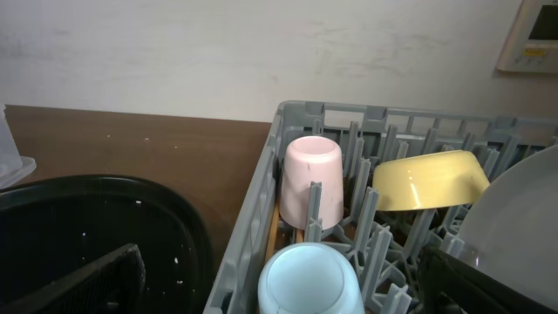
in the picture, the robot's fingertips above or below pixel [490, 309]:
above
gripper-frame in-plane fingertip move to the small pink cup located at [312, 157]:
right 3.4 centimetres, then down 4.7 centimetres
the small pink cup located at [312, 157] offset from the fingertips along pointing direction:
18.4 centimetres
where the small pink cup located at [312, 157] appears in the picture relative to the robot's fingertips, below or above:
above
